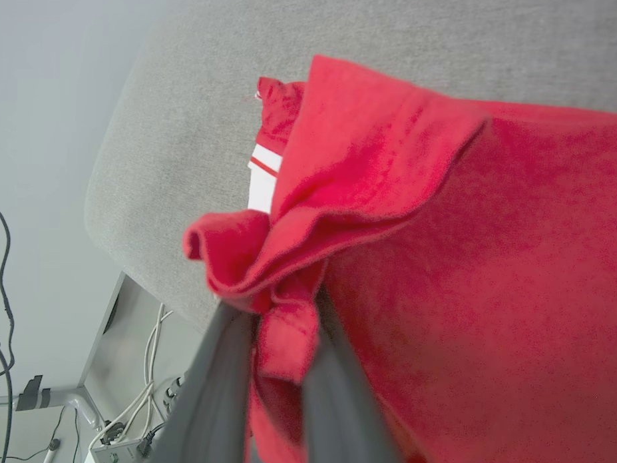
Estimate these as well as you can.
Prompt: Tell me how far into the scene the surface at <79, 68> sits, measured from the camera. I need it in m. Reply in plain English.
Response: From the viewpoint of this photo, the surface at <79, 68> is 0.691 metres away.

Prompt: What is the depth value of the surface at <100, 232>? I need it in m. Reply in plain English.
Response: The estimated depth of the surface at <100, 232> from the camera is 0.444 metres.

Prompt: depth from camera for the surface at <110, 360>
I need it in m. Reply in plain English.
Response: The depth at the surface at <110, 360> is 1.025 metres.

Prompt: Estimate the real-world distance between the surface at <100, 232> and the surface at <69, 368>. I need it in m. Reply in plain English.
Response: The straight-line distance between the surface at <100, 232> and the surface at <69, 368> is 0.855 metres.

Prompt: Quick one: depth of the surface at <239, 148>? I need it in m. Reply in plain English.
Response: The distance from the camera to the surface at <239, 148> is 0.281 metres.

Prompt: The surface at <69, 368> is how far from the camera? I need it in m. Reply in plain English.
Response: In this image, the depth of the surface at <69, 368> is roughly 0.980 metres.

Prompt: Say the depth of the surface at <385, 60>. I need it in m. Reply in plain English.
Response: The picture puts the surface at <385, 60> at a depth of 0.215 metres.

